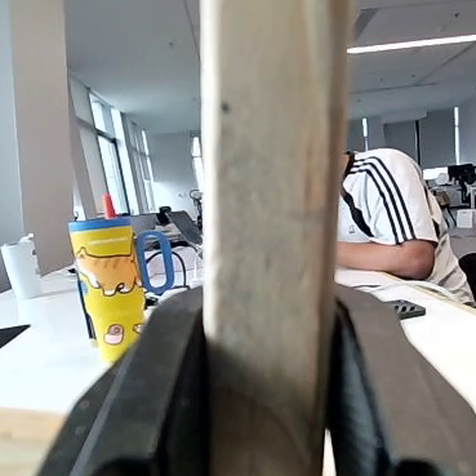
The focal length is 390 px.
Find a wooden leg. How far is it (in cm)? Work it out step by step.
Location: (275, 7)
Opposite edges: (207, 261), (333, 261)
Apparent size = 333 − 207 = 126 px
Real size ≈ 2.1 cm
Distance from the camera = focal length × real size / apparent size = 390 × 2.1 / 126 = 6.5 cm
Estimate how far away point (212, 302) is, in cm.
6.7
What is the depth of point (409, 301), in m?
0.69
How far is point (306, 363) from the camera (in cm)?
6.8
